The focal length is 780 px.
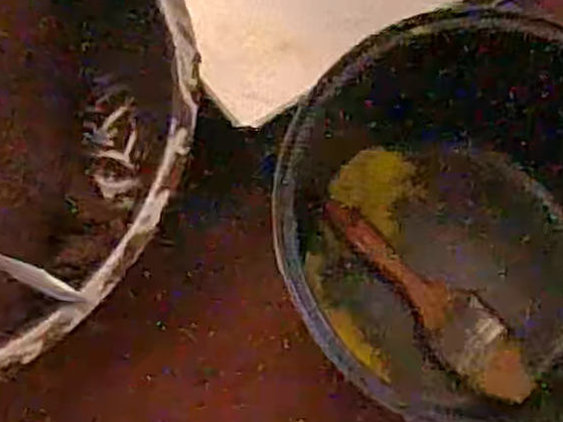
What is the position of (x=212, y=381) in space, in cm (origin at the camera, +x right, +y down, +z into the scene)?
(-4.5, 11.2, 51.0)

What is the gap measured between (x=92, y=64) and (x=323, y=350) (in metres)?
0.260

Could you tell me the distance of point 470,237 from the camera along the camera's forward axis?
507 mm

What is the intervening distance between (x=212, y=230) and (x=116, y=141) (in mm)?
108

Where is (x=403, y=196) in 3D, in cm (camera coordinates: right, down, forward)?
(8.3, -1.0, 52.3)

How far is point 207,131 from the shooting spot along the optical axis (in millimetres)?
508

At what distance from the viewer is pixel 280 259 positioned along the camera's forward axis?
519mm

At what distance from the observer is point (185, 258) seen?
1.684 ft

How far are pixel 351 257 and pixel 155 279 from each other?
0.433 ft

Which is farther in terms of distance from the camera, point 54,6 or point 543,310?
point 54,6

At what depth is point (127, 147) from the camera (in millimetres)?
567

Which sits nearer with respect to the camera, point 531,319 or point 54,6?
point 531,319

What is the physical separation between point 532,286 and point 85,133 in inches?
12.74

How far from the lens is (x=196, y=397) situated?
506 mm

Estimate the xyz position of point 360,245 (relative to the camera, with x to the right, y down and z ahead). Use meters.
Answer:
(0.054, 0.024, 0.527)

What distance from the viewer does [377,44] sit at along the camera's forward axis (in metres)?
0.439

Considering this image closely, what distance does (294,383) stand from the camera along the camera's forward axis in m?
0.521

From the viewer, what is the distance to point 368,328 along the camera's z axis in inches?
20.80

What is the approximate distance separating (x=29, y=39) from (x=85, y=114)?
0.064 m

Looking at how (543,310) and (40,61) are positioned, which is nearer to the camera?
(543,310)

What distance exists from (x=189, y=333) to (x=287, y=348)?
66 millimetres
